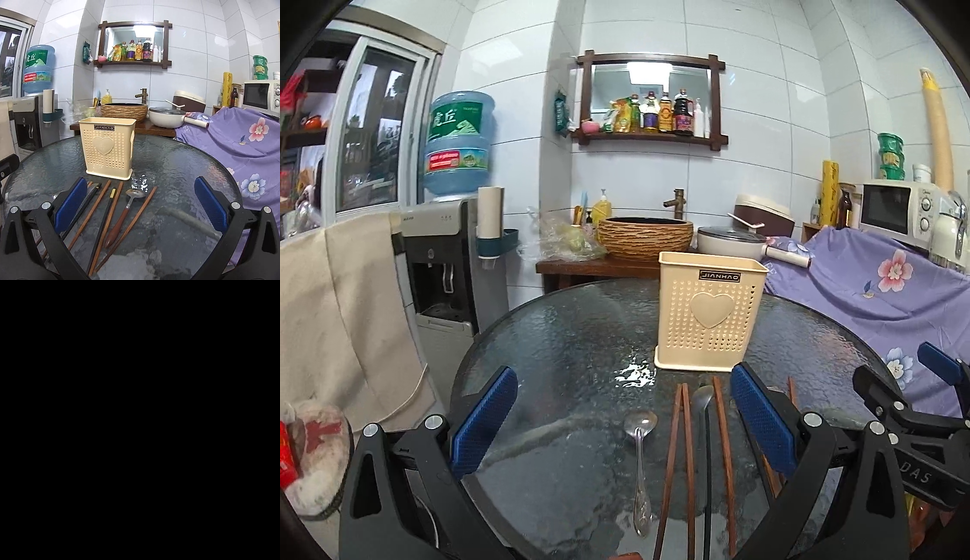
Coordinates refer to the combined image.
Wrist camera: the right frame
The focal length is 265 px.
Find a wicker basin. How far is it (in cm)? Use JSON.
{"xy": [645, 237], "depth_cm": 91.3}
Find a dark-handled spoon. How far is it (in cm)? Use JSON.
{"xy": [703, 439], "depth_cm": 24.1}
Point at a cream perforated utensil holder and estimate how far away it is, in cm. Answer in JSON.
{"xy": [706, 312], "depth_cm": 33.0}
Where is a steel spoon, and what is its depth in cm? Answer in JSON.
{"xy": [640, 456], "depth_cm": 22.0}
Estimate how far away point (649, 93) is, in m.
1.023
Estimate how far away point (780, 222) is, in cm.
101.6
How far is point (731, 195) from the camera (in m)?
1.233
